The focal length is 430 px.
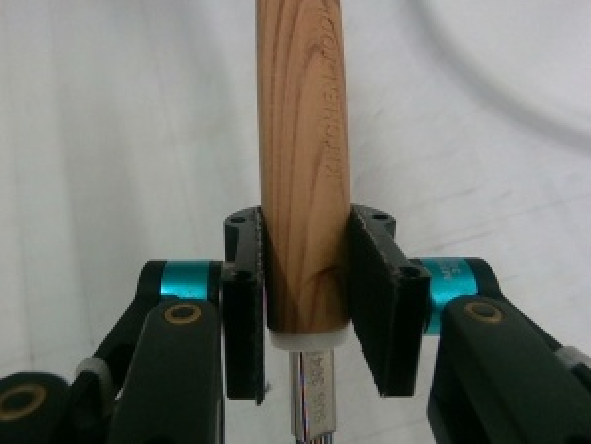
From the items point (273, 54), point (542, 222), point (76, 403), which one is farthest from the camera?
point (542, 222)

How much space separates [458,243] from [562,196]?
0.051m

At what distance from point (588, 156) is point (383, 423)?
145 mm

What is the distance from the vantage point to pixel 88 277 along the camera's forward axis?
167 mm

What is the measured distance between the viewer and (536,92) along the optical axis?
0.647 ft

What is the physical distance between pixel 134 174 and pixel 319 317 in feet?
0.435

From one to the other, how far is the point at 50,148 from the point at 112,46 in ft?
0.202

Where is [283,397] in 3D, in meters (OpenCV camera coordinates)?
(-0.005, 0.063, 0.154)

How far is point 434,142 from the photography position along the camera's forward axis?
0.647 ft

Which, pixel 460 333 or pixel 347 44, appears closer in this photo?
pixel 460 333

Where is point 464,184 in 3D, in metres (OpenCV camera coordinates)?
(0.071, -0.016, 0.190)

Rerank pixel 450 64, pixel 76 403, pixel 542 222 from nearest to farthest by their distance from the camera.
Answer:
pixel 76 403
pixel 542 222
pixel 450 64

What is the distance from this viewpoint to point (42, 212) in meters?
0.175

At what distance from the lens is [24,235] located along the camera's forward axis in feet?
0.562

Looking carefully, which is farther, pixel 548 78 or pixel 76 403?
pixel 548 78

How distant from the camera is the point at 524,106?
0.196m

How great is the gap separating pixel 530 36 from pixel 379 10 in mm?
71

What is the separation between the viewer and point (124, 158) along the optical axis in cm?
18.7

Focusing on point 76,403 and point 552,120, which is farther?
point 552,120

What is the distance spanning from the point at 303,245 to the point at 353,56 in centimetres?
16.0

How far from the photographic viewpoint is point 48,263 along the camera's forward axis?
0.168m

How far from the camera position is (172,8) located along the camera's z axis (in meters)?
0.219

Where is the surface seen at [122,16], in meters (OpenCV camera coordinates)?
(-0.089, -0.106, 0.216)
